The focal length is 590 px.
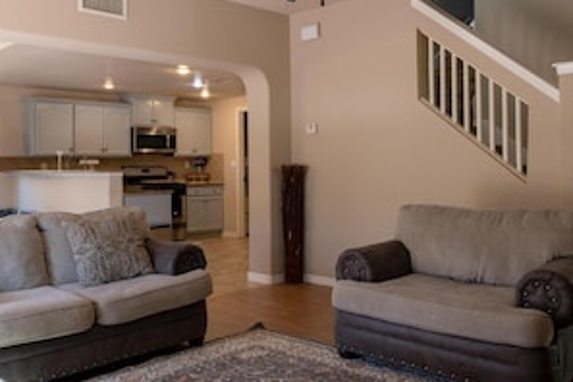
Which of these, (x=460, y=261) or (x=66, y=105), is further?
(x=66, y=105)

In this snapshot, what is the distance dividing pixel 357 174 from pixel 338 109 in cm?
67

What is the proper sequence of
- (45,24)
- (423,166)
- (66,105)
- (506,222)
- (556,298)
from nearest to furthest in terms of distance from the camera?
(556,298), (506,222), (45,24), (423,166), (66,105)

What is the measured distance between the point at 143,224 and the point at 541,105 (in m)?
2.97

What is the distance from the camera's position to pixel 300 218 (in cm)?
587

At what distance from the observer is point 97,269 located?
372 cm

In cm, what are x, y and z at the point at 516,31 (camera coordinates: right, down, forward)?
(244, -169, 604)

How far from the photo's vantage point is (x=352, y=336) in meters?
3.52

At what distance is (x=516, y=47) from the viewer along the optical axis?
607 centimetres

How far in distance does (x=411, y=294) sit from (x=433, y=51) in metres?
2.51

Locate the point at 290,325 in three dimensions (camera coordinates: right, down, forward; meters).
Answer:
(0.04, 0.99, 4.42)

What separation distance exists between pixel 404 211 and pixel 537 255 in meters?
0.97

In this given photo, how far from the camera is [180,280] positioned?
3758mm

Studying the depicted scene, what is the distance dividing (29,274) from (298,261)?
2.80 meters

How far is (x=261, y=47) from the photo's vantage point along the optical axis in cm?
571

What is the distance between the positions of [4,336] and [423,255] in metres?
2.44

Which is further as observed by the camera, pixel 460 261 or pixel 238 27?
pixel 238 27

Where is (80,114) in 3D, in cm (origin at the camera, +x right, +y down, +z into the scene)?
(-303, -114, 872)

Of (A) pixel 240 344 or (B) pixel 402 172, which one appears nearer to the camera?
(A) pixel 240 344

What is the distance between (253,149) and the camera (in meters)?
6.06

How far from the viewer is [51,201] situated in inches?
306

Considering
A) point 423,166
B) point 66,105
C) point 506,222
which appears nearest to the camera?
point 506,222

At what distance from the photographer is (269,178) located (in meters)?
5.88
